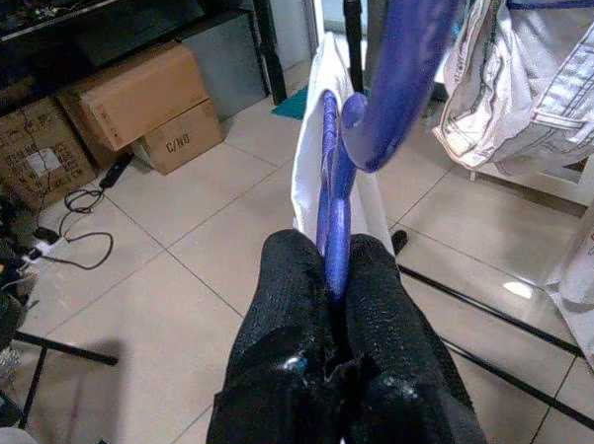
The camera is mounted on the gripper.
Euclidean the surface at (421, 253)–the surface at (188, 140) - 98.6 cm.
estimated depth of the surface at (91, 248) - 134.3 cm.
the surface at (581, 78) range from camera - 36.4 cm.
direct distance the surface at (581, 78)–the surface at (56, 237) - 155.4 cm.
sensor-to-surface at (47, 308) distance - 119.7 cm.
